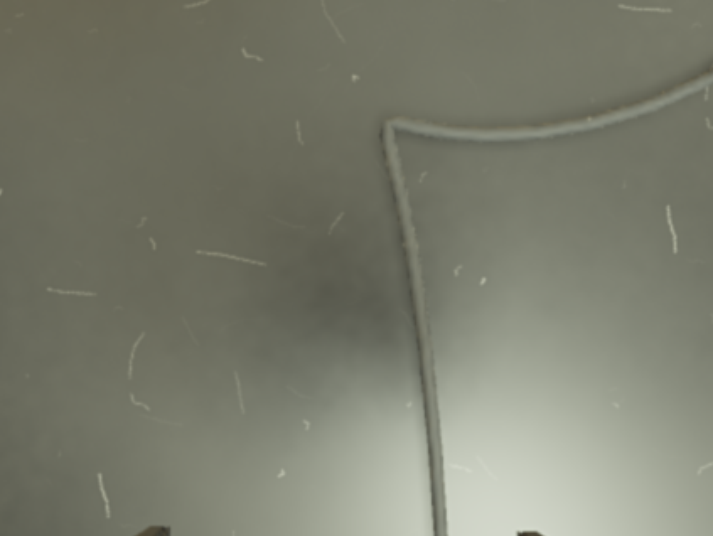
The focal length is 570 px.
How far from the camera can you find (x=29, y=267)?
6.44 inches

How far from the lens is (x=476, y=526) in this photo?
17.0 cm

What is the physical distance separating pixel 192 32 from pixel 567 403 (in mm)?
151

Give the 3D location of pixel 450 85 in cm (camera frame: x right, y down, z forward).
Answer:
(2.7, -5.2, 16.1)

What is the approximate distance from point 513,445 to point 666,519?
0.160ft

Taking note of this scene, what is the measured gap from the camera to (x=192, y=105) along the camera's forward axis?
0.161 meters

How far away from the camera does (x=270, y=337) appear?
0.166 metres

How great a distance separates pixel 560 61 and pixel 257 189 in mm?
93

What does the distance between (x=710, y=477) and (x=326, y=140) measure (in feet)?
0.480

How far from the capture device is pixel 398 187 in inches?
6.25

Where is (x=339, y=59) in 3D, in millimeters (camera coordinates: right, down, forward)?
(-5, -59, 160)

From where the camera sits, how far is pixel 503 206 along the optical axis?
163 millimetres

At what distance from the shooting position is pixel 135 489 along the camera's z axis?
169 millimetres

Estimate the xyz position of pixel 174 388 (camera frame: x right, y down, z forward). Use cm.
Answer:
(-5.4, 3.6, 16.6)

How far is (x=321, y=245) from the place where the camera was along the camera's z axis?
164 mm

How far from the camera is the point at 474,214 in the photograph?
0.536 ft
